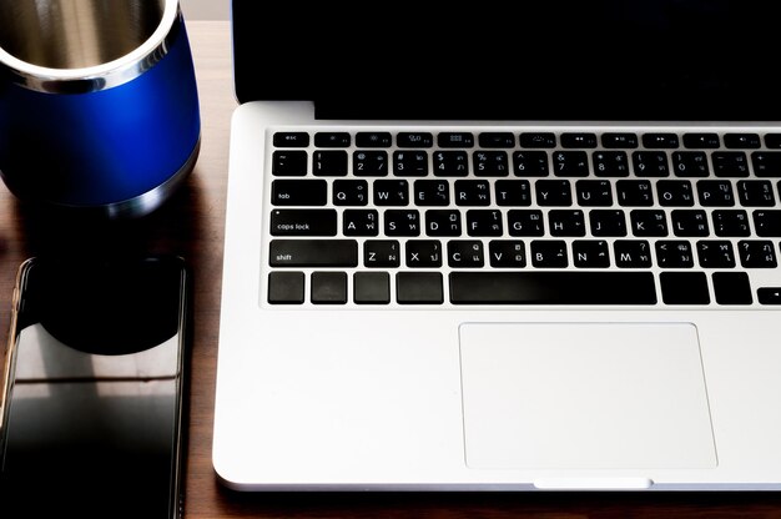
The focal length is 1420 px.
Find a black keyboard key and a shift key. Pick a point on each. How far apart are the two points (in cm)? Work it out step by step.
Black keyboard key: at (552, 288), depth ≈ 64.8 cm
Shift key: at (313, 253), depth ≈ 64.7 cm
Difference in the image plane ≈ 11.0 cm
Depth difference = 64.8 − 64.7 = 0.1 cm
Distance = √(difference in the image plane² + depth difference²) = √(11.0² + 0.1²) = 11.0 cm
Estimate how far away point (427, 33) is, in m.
0.67
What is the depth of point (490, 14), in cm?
66.0
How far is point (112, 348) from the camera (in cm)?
64.6
